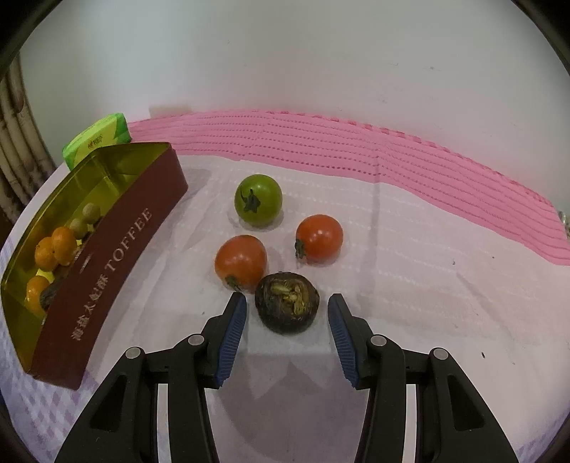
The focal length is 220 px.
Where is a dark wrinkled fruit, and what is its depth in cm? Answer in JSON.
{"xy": [288, 301], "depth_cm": 11.4}
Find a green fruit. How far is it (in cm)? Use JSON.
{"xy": [258, 199], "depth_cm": 14.8}
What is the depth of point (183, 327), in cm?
12.2
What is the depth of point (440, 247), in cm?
15.6
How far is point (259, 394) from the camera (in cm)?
9.9
